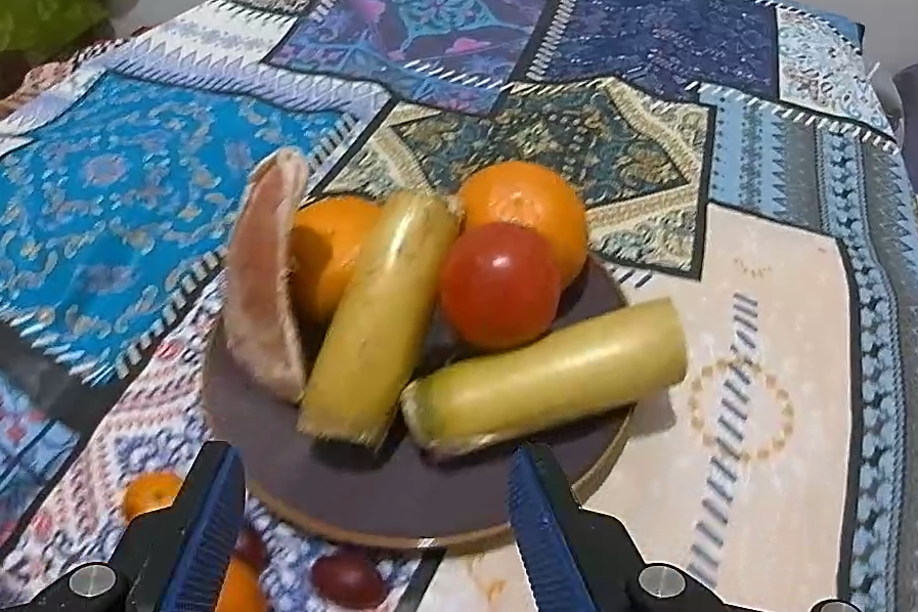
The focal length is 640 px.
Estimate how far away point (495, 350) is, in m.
0.241
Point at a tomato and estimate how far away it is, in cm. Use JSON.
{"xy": [500, 277], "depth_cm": 22.7}
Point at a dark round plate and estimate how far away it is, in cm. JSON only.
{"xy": [347, 494], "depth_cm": 23.9}
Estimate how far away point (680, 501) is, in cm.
22.7
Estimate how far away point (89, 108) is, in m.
0.476
